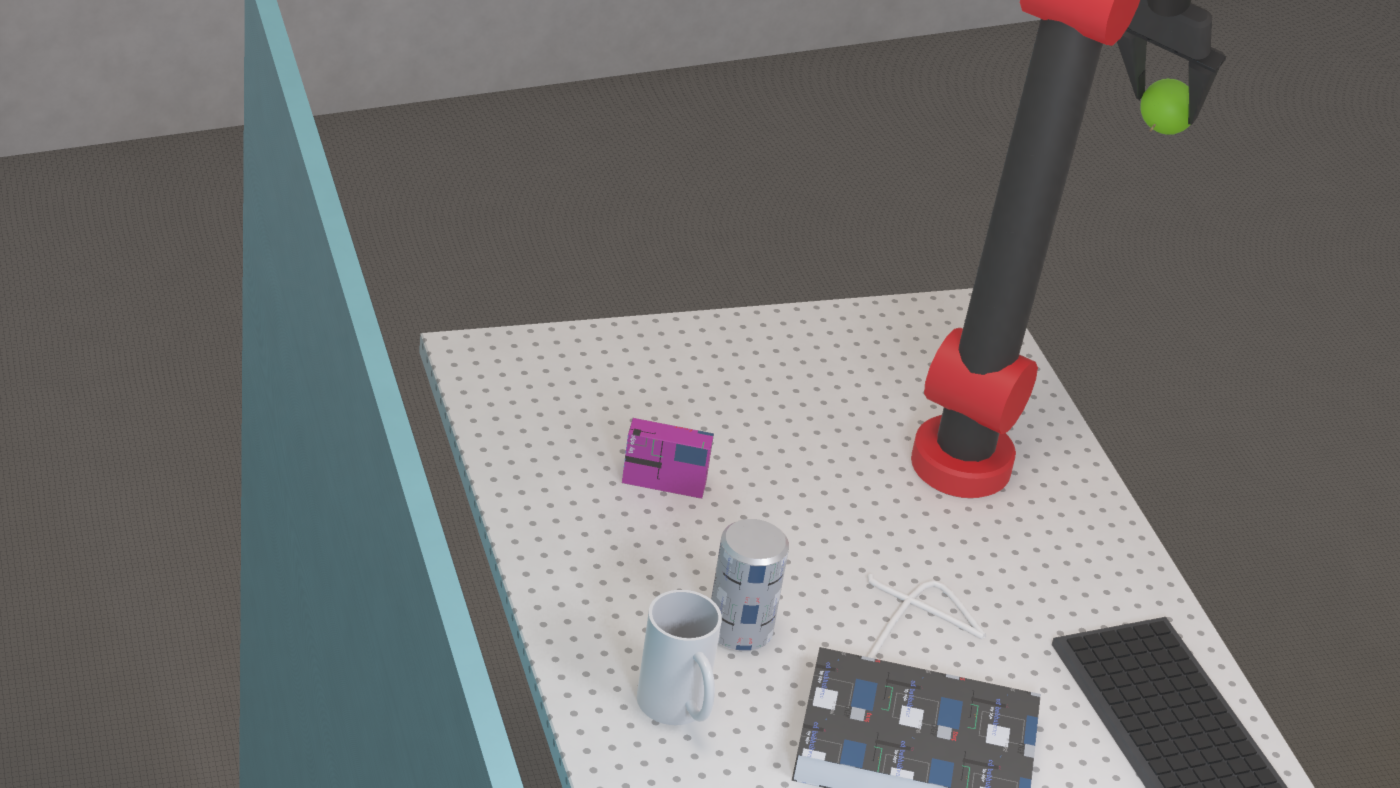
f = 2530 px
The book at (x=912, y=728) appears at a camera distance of 2.37 metres.
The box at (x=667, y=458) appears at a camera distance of 2.63 metres.
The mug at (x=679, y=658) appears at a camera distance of 2.34 metres.
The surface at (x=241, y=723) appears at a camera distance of 3.12 metres.
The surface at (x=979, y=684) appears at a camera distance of 2.43 metres.
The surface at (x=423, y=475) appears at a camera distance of 1.91 metres.
